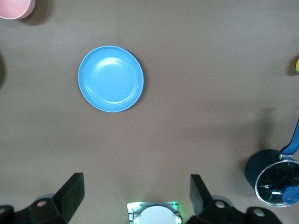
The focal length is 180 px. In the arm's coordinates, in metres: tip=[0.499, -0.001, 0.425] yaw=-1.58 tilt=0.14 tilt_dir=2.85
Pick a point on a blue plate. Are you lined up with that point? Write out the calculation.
Blue plate: pixel (111, 78)
Spot straight below the gripper: (151, 97)
Offset right in the image ~ -0.124 m
Offset up in the image ~ 0.063 m
Image right, in the arm's axes = (cos(yaw), sin(yaw)) = (cos(-1.58), sin(-1.58)) = (-0.009, -1.000)
Image up, in the arm's axes = (-sin(yaw), cos(yaw)) = (1.000, -0.009)
Move = offset right * image right + offset up * image up = -0.124 * (-0.009, -1.000) + 0.063 * (1.000, -0.009) = (0.064, 0.123) m
Goal = tip + move = (0.499, -0.001) + (0.064, 0.123) = (0.563, 0.122) m
Distance to move = sqrt(0.064**2 + 0.123**2) = 0.139 m
Lined up (within 0.02 m)? 0.139 >= 0.02, so no
